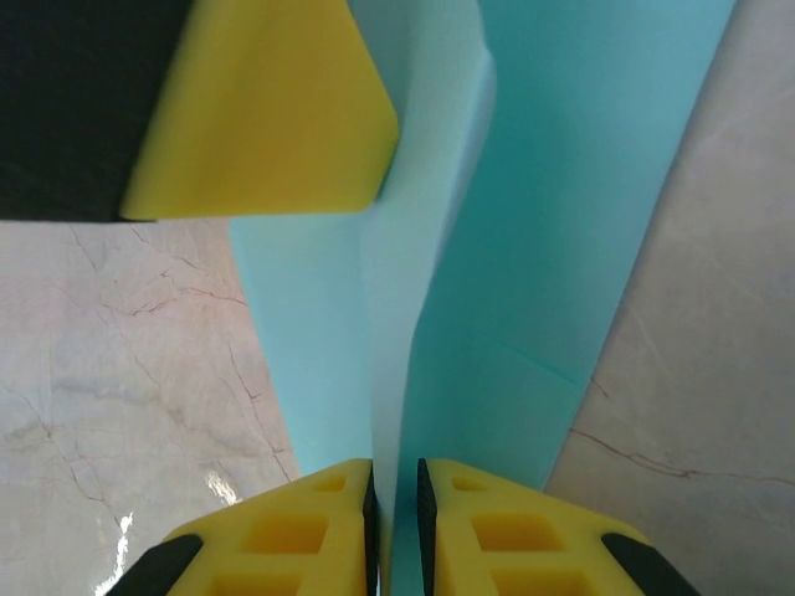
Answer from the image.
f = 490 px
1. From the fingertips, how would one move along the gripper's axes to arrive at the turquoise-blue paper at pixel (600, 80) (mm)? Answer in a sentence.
Measured from the fingertips in the gripper frame, the turquoise-blue paper lies 32 millimetres to the right, 70 millimetres up and 18 millimetres forward.
